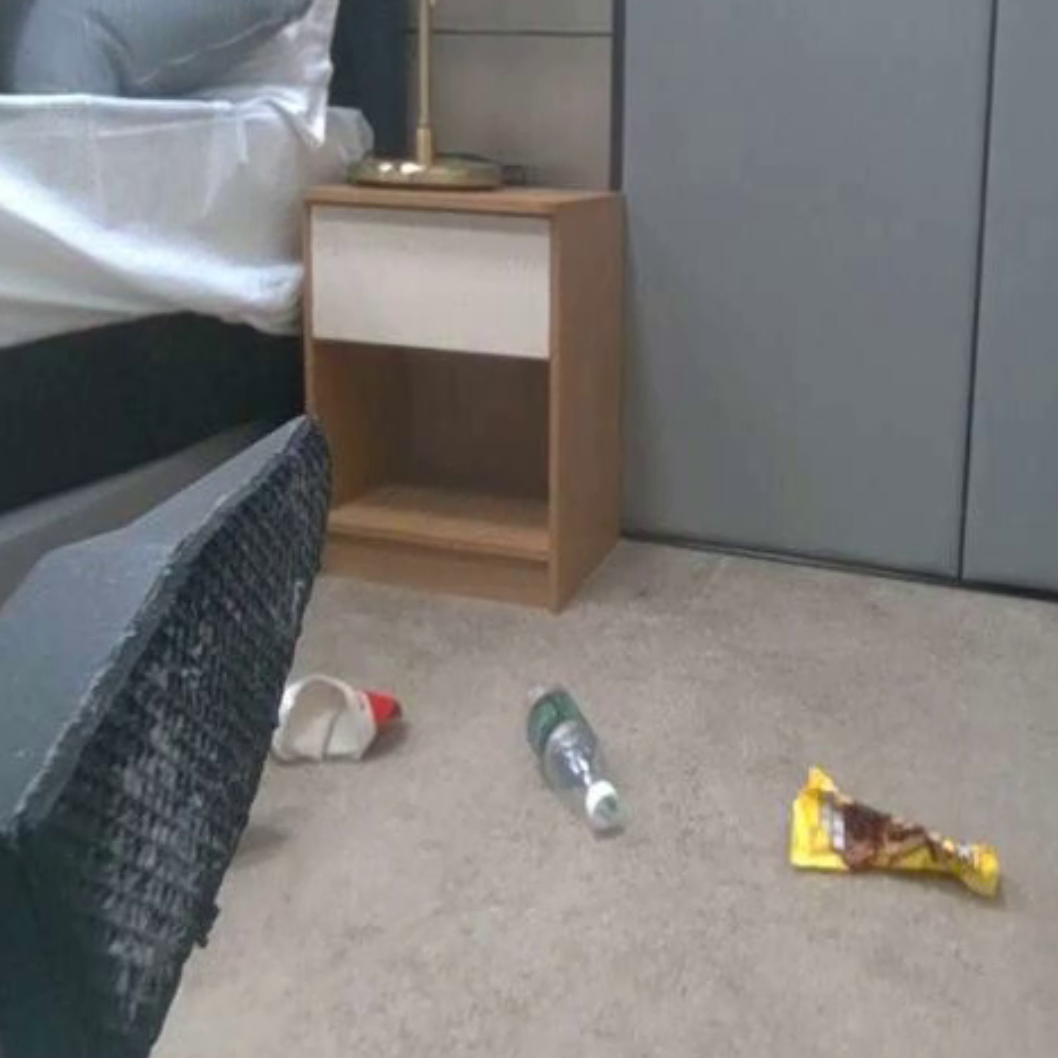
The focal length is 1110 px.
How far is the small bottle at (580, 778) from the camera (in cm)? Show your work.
Physical size ≈ 14.3 cm
Edges: (539, 697), (608, 834)
Size in the image = √((608 − 539)² + (834 − 697)²) = 153 px
Depth = focal length × physical size / size in the image = 1110 × 14.3 / 153 = 103.7 cm
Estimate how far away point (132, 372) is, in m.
1.271
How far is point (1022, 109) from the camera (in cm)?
152.0
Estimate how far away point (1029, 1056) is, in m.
0.819
